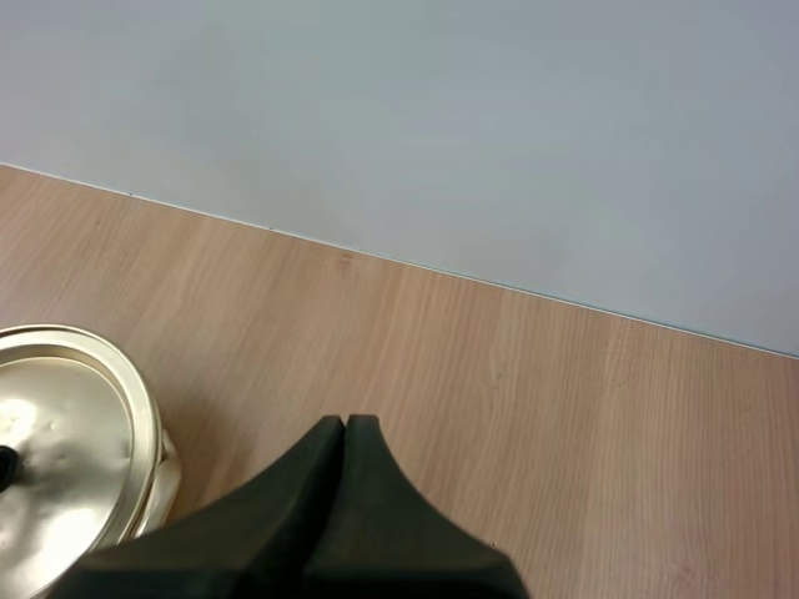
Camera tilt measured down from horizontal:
62 deg
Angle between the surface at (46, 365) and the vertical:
89 deg
